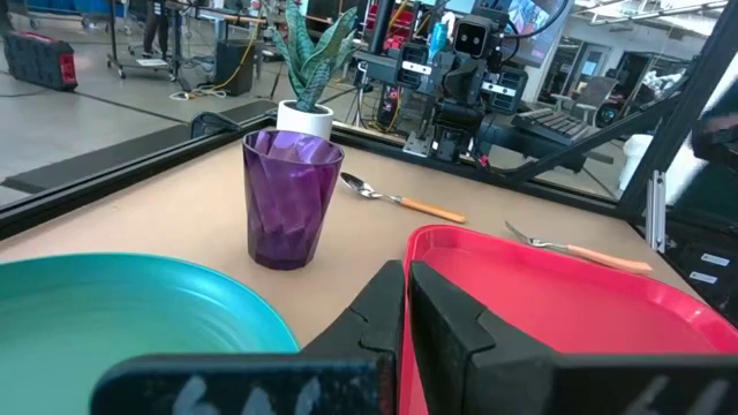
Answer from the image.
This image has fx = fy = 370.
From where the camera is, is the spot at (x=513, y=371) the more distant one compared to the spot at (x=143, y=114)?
no
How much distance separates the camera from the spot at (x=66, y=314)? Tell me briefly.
Seen from the camera, the spot at (x=66, y=314) lies at a depth of 254 millimeters.
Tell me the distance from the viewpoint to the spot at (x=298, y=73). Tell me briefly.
The spot at (x=298, y=73) is at a depth of 628 millimeters.
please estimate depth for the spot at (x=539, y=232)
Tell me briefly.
The spot at (x=539, y=232) has a depth from the camera of 587 millimeters.
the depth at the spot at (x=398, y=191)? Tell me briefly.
The estimated depth of the spot at (x=398, y=191) from the camera is 609 millimeters.
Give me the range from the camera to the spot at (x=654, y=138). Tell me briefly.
Relative to the camera, the spot at (x=654, y=138) sits at a depth of 670 millimeters.
